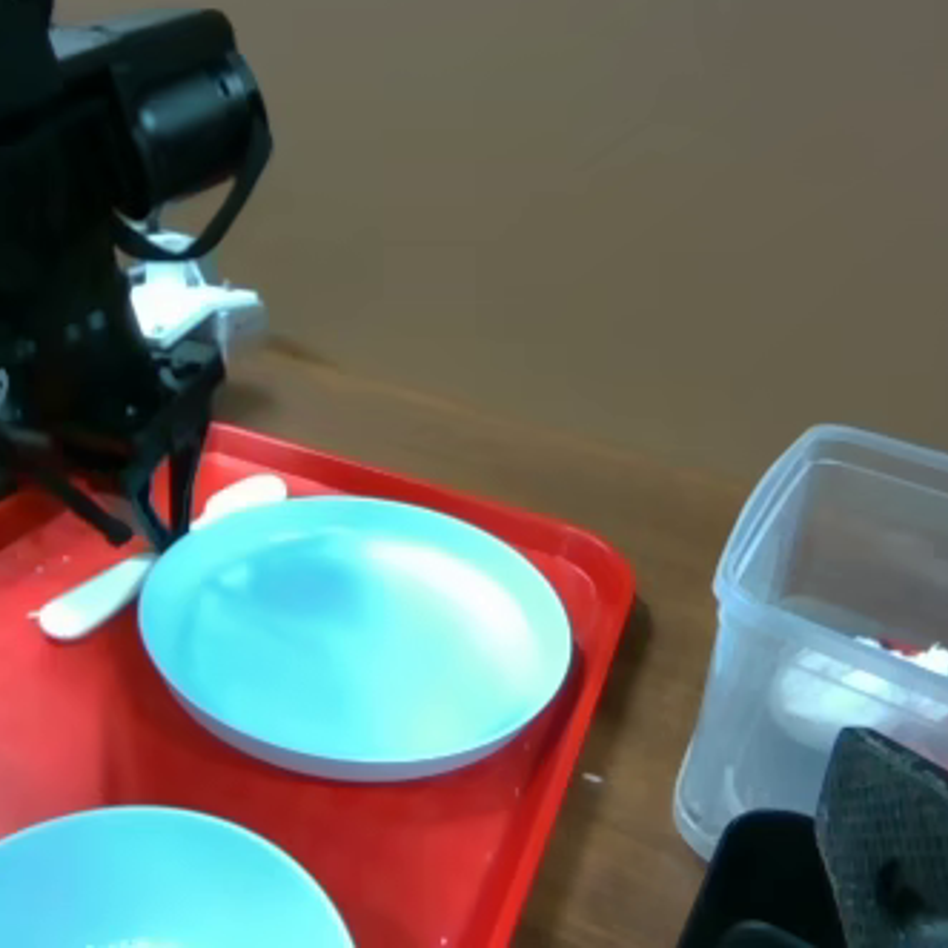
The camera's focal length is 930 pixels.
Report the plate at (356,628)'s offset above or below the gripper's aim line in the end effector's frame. 18 cm down
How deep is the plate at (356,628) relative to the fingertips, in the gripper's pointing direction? 27 cm
